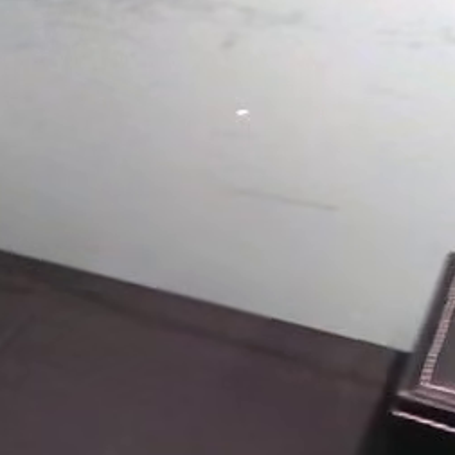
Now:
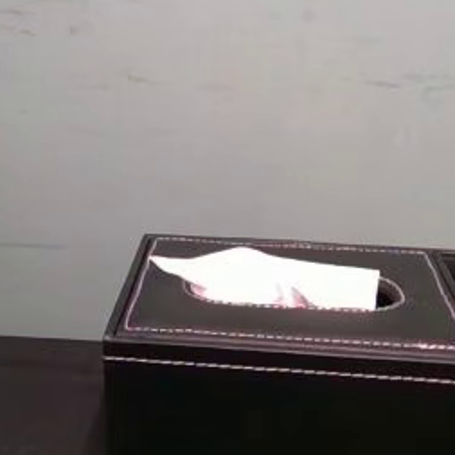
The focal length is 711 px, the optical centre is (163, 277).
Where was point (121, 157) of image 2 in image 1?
[421, 124]
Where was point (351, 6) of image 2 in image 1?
out of view
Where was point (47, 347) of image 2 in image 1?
[317, 343]
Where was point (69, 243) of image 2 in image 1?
[345, 207]
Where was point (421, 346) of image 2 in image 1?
out of view
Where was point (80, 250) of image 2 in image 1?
[356, 216]
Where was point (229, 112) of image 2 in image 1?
out of view
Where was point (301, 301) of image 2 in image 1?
out of view
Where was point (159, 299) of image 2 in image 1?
out of view
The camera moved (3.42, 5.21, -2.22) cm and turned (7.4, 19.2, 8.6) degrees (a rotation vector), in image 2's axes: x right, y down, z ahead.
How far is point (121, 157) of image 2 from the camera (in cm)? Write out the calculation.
In image 1: (421, 124)
Lens distortion: small
With the camera's turn undone = (421, 124) rotated by (-7.4, -19.2, -8.6) degrees = (153, 207)
Shift in y = 207 - 157 = 50 px
Pixels from centre = 207 - 277 = -70 px
Depth = (focal length · move down - pixels from centre · move ahead) / shift = (711 · 5.21 - (-70) · (-2.22)) / 50 = (3704.31 - 155.4) / 50 = 3548.91 / 50 = 71.0 cm
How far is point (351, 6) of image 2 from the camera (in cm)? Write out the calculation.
In image 1: out of view, so can't triangulate
Depth by eye ≈ 62.7 cm
